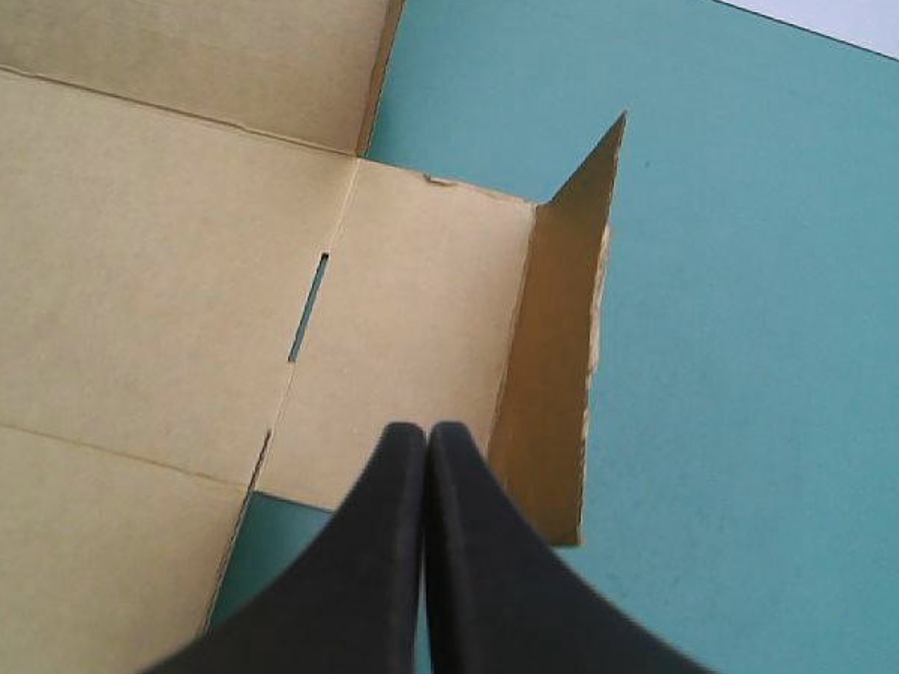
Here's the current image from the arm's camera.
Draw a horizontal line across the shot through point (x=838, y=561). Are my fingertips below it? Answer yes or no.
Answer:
No.
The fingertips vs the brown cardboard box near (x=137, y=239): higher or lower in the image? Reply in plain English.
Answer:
In the image, the fingertips appear lower than the brown cardboard box near (x=137, y=239).
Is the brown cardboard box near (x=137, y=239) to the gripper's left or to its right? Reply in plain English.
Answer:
Relative to the end effector, the brown cardboard box near (x=137, y=239) falls on the left.
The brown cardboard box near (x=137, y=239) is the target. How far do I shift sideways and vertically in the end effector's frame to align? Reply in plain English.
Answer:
The alignment correction needed for the brown cardboard box near (x=137, y=239) in the gripper's own frame is 14.5 centimetres to the left and 4.2 centimetres down.
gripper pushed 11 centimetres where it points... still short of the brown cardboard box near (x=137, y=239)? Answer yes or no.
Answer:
yes
